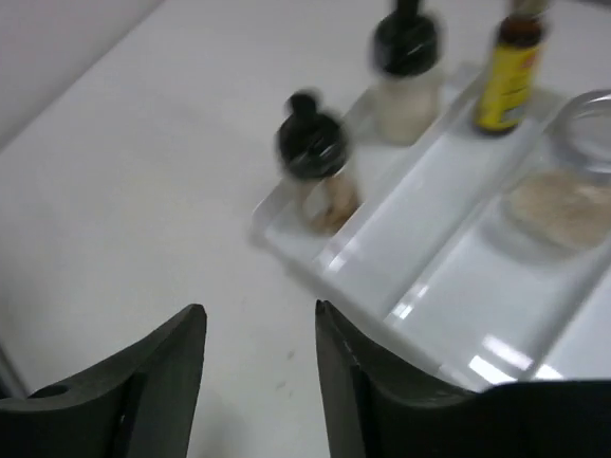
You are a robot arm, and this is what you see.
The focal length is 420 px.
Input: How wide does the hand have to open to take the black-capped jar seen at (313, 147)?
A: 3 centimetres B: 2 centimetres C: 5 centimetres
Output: C
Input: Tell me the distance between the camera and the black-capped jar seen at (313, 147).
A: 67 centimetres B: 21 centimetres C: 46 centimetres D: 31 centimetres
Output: D
